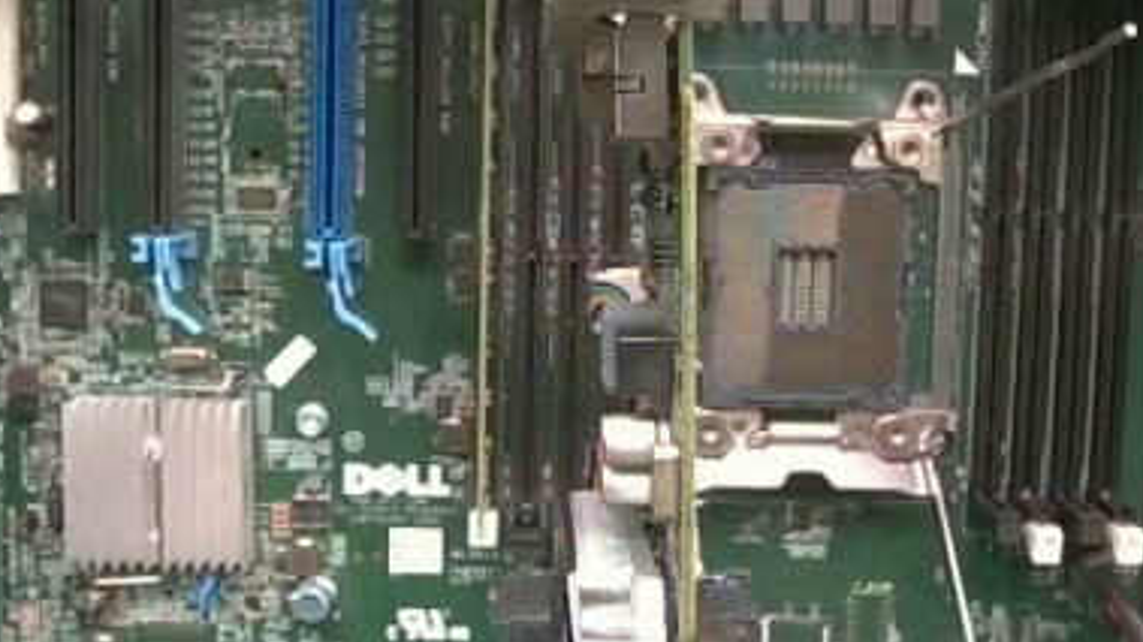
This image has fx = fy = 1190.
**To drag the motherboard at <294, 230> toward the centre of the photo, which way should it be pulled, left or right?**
right

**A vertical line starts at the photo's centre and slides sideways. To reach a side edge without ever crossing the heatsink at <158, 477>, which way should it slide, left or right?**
right

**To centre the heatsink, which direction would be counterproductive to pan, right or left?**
right

